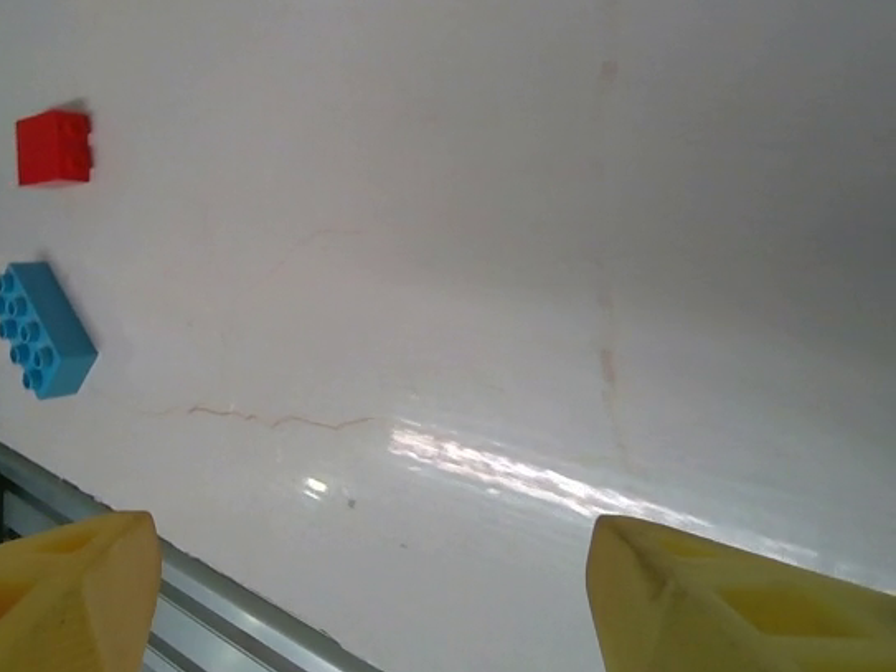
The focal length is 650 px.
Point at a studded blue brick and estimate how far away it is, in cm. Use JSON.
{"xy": [50, 345], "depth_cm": 29.9}
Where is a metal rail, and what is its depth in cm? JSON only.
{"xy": [226, 648], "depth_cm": 26.8}
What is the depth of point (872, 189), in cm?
13.2
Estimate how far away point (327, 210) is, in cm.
21.8
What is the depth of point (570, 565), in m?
0.177
